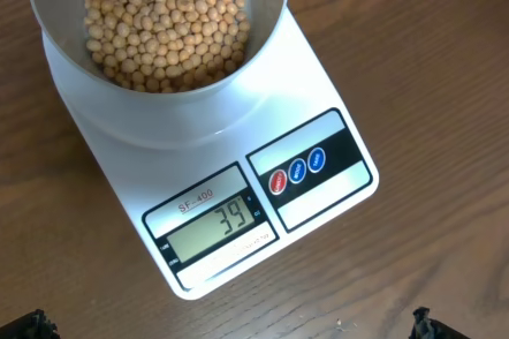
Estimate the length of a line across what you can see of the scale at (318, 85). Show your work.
True size ≈ 15.1 cm
Opposite edges: (97, 159), (306, 40)
Size in the image = √((306 - 97)² + (159 - 40)²) = 241 px
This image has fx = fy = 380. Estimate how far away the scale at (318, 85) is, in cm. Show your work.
Depth = focal length × true size / size in the image = 380 × 15.1 / 241 = 23.8 cm
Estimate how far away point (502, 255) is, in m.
0.263
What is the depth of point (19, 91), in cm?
24.3
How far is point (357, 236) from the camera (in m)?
0.255
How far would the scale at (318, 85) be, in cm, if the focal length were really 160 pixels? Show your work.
Depth = focal length × true size / size in the image = 160 × 15.1 / 241 = 10.0 cm
